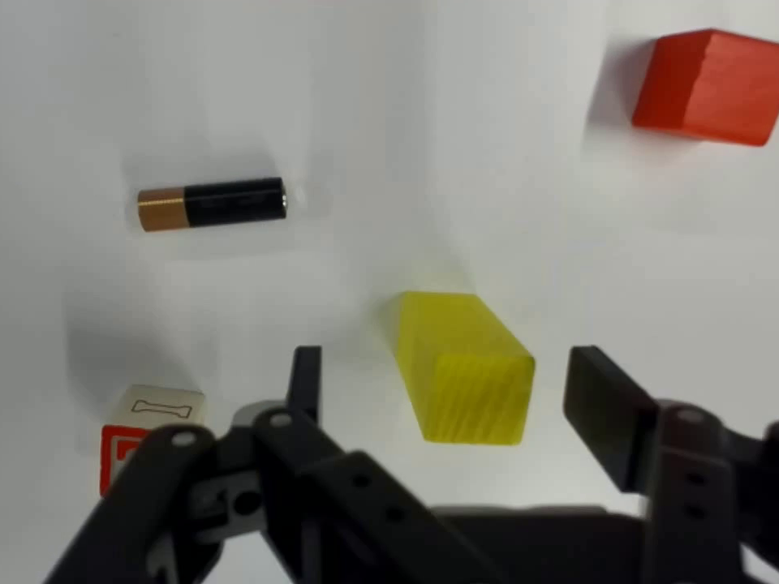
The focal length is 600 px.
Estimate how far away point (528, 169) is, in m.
0.201
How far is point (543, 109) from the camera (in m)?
0.194
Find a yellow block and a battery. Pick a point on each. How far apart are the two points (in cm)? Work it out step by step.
Yellow block: pixel (475, 389), depth ≈ 15.8 cm
Battery: pixel (212, 204), depth ≈ 18.7 cm
Difference in the image plane ≈ 9.3 cm
Depth difference = 18.7 - 15.8 = 2.9 cm
Distance = √(difference in the image plane² + depth difference²) = √(9.3² + 2.9²) = 9.7 cm
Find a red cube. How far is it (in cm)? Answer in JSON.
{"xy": [731, 89], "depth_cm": 17.0}
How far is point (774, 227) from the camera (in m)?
0.213
